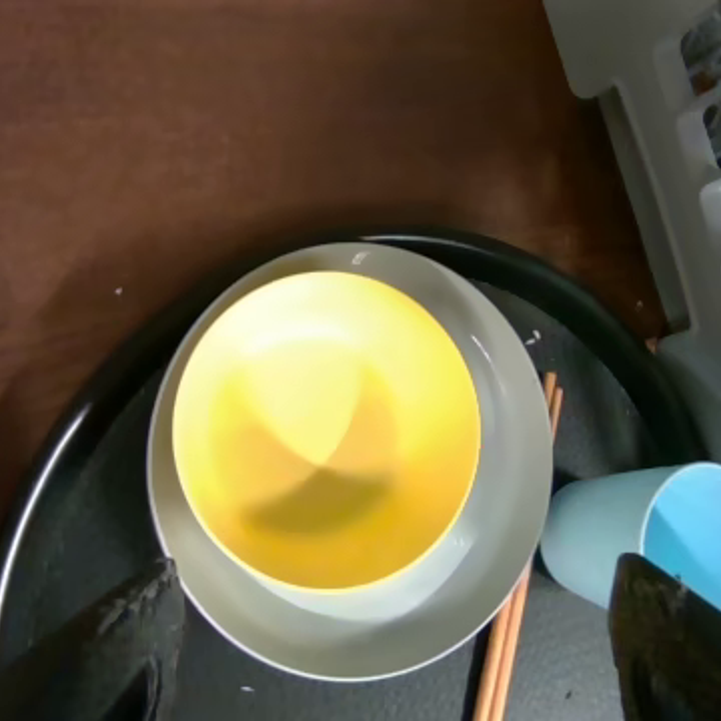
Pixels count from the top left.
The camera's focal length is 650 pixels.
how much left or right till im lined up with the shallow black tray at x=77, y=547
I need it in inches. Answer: That's 4.9 inches left.
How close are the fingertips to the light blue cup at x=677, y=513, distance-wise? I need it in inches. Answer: 10.1 inches, roughly.
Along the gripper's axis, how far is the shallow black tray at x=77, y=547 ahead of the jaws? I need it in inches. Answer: Still 4.8 inches.
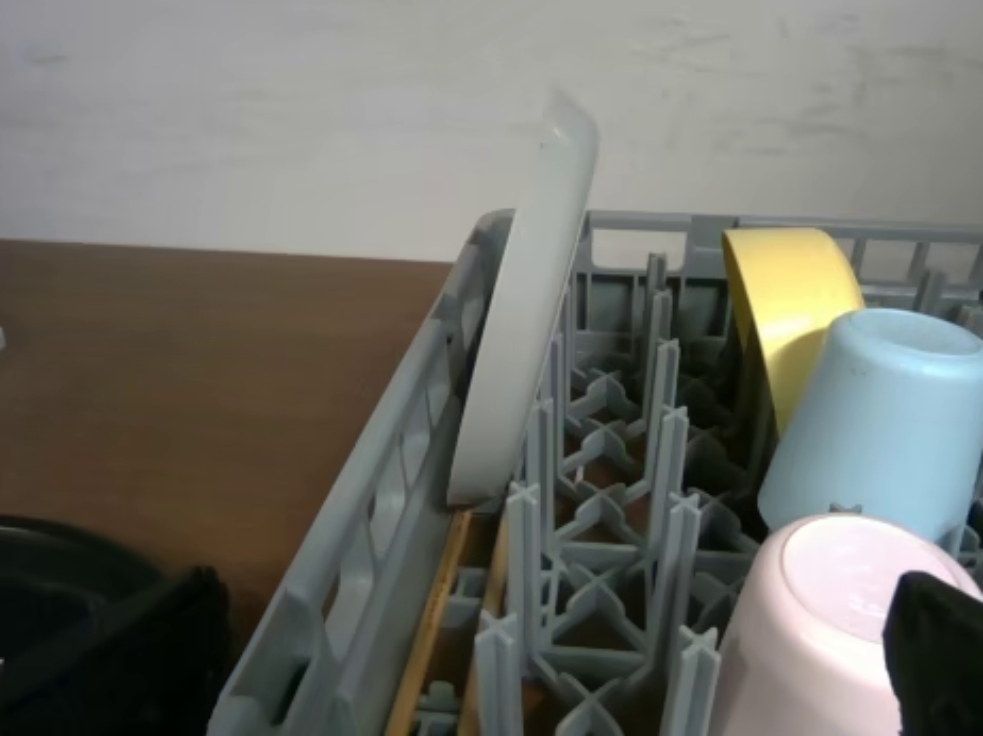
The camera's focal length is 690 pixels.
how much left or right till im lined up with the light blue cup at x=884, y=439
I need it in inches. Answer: That's 4.4 inches right.
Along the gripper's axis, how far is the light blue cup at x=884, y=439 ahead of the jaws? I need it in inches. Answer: Still 5.2 inches.
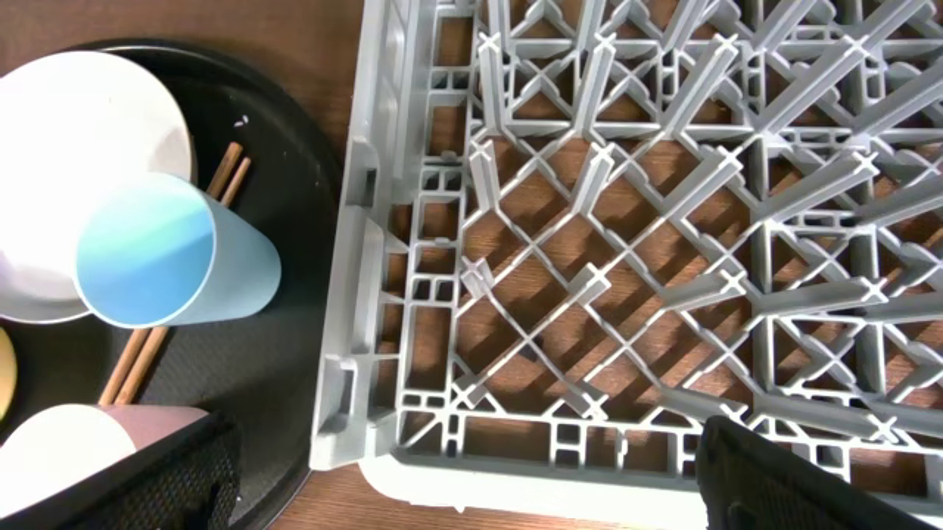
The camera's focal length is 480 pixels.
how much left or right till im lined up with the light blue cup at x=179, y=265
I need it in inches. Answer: That's 6.9 inches left.
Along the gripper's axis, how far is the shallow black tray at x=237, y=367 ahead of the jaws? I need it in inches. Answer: Still 6.9 inches.
